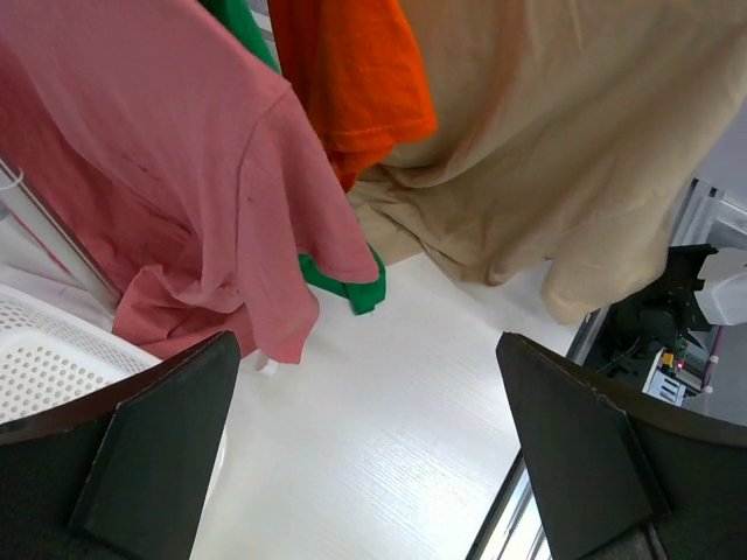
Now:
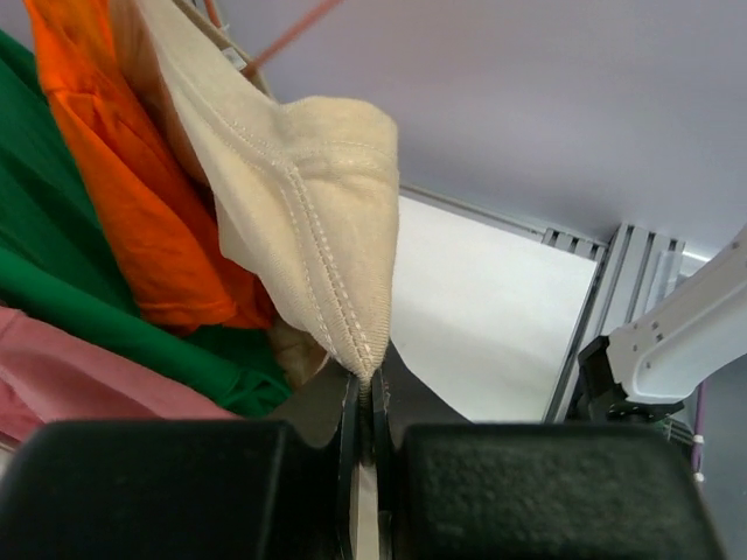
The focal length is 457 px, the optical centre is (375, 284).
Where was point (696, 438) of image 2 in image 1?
[712, 357]
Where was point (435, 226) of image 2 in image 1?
hidden
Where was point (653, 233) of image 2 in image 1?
[697, 181]
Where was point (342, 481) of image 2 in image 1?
on the gripper
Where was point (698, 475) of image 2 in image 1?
[708, 388]
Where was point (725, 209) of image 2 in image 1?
out of view
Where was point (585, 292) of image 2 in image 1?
hidden
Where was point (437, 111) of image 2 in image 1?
hidden
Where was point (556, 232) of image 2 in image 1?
hidden
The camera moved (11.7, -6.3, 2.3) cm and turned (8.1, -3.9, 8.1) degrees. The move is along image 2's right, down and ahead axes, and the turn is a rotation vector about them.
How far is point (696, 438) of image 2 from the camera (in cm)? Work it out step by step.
Same point in image 1: (712, 357)
Lens distortion: small
Corrected for the turn = (712, 357) rotated by (-8.1, 3.9, -8.1) degrees = (785, 376)
Disparity in x = 785 − 696 = 89 px
Pixels from centre = 785 − 375 = 410 px
Depth = (focal length × move right − pixels from centre × move ahead) ÷ disparity = (457 × 11.7 − 410 × 2.3) ÷ 89 = (5346.9 − 943) ÷ 89 = 4403.9 ÷ 89 = 49.5 cm
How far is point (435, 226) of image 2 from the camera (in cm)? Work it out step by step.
Same point in image 1: hidden, so can't triangulate
Estimated depth ≈ 69.9 cm
